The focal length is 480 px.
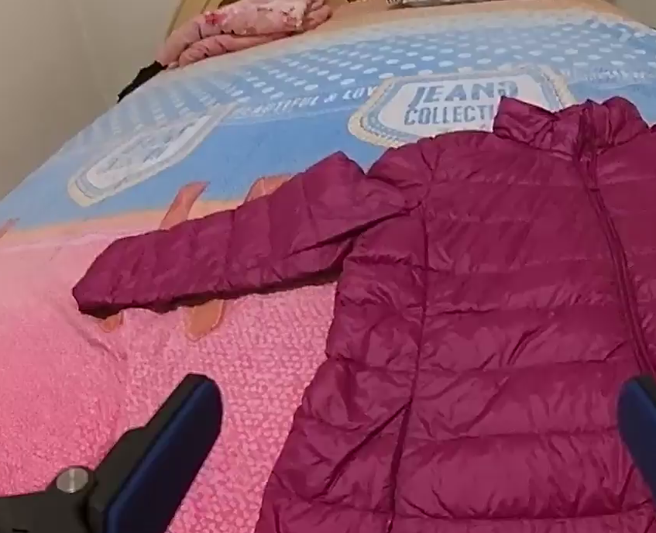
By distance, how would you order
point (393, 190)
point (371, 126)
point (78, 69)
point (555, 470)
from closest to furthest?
point (555, 470), point (393, 190), point (371, 126), point (78, 69)

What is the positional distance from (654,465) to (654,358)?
8.19 inches

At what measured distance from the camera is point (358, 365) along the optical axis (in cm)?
29.8

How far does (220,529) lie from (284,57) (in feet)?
3.599

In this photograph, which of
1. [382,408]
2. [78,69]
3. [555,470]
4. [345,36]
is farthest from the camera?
[78,69]

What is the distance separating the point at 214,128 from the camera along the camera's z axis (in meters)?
0.775

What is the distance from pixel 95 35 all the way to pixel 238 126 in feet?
5.926

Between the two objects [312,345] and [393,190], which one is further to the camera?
[393,190]

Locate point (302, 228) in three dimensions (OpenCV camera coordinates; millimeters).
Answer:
(-22, -33, 411)

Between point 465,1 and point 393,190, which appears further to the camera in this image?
point 465,1

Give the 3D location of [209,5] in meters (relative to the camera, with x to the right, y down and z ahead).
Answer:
(-0.551, -1.092, 1.785)

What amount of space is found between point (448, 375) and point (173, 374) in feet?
0.664

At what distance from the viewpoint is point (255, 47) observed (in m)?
1.328

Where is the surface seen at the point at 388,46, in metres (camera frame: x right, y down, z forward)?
(0.124, -0.496, 0.993)

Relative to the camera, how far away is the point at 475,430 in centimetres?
24.6

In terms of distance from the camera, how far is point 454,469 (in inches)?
9.11

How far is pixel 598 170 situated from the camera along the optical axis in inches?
16.15

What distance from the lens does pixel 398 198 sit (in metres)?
0.408

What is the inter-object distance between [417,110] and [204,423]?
2.008ft

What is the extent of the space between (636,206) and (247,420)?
1.183 feet

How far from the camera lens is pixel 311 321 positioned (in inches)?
14.01

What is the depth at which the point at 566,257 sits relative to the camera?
325 millimetres

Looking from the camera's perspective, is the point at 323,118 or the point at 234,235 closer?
the point at 234,235
